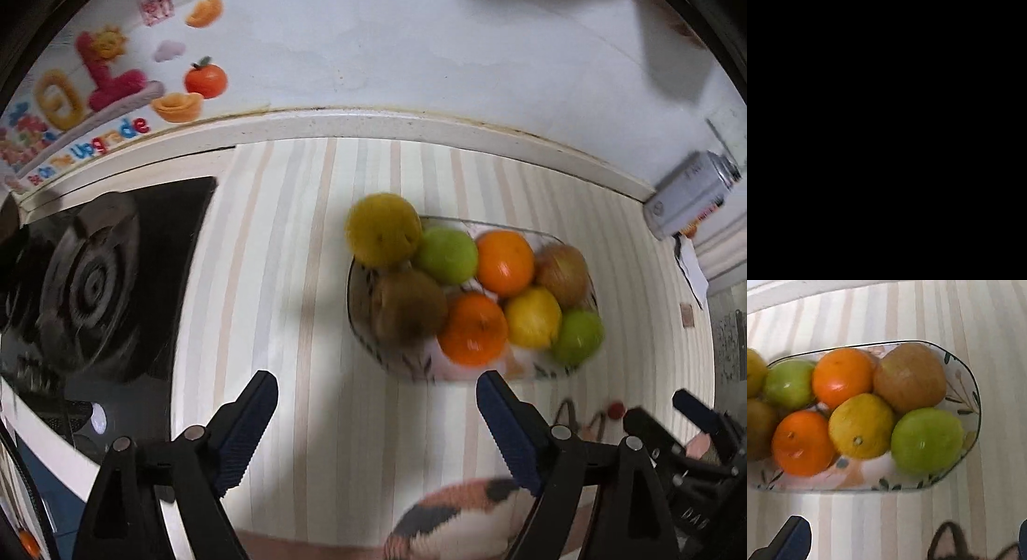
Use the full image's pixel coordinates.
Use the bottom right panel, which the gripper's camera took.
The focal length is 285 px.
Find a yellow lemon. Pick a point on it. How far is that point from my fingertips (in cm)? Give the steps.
Where the fingertips would meet: pixel (916, 520), depth ≈ 12.9 cm
Yellow lemon: pixel (862, 426), depth ≈ 22.5 cm
Ahead = object depth - fingertip depth = 22.5 - 12.9 = 9.6 cm
Right of the fingertips ≈ -4.2 cm
Down from the fingertips ≈ -4.9 cm
Distance = sqrt(ahead^2 + right^2 + down^2) = sqrt(9.6^2 + (-4.2)^2 + (-4.9)^2) = 11.6 cm
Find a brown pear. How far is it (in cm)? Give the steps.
Location: (910, 378)
Opposite edges: (888, 403), (937, 354)
Apparent size = sqrt((937 - 888)^2 + (403 - 354)^2) = 69 px
Actual size ≈ 6.1 cm
Distance = focal length * actual size / apparent size = 285 * 6.1 / 69 = 25.2 cm
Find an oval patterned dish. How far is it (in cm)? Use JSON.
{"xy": [964, 392], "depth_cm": 27.1}
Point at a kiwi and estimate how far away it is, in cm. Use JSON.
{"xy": [749, 428], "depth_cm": 23.6}
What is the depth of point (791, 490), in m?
0.278
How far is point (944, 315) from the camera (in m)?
0.334
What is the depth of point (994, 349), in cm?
31.0
